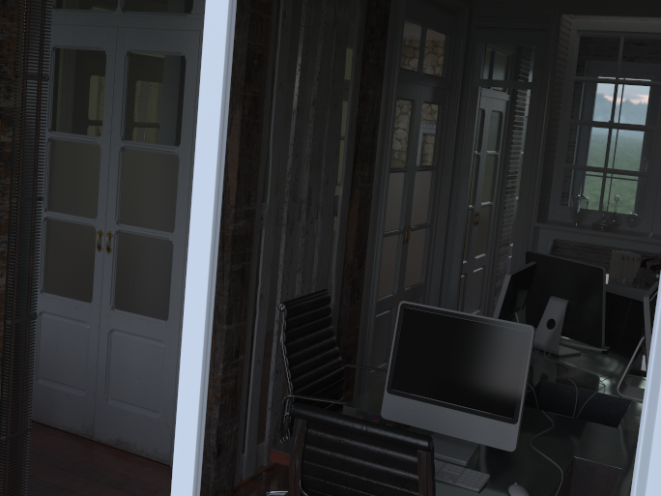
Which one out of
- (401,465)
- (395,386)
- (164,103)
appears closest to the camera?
(401,465)

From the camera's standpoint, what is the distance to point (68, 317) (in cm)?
464

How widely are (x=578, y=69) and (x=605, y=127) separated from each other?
0.47m

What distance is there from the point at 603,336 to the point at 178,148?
2308mm

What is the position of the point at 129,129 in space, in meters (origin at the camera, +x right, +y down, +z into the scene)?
(-1.02, -0.61, 4.33)

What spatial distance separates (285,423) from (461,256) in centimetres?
295

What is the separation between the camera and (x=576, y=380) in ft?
13.0

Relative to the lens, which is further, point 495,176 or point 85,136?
point 495,176

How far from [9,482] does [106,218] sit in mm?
1802

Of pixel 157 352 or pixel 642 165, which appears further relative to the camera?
pixel 642 165

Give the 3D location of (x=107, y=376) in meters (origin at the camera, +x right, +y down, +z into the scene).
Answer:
(-1.17, 0.68, 4.55)

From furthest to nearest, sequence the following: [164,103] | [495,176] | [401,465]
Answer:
1. [495,176]
2. [164,103]
3. [401,465]

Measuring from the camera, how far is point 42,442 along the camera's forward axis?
455 centimetres

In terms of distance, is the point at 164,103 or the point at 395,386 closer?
the point at 395,386

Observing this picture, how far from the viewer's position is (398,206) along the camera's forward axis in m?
5.58

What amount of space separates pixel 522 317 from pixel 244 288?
1302mm

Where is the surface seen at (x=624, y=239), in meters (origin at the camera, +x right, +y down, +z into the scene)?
(2.05, -0.06, 5.97)

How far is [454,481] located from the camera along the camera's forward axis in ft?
8.94

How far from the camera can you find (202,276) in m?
0.53

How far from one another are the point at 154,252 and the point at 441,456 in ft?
6.62

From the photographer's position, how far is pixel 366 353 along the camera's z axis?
17.4 feet

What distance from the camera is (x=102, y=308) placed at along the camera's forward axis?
4510 mm

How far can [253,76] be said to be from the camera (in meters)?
3.71
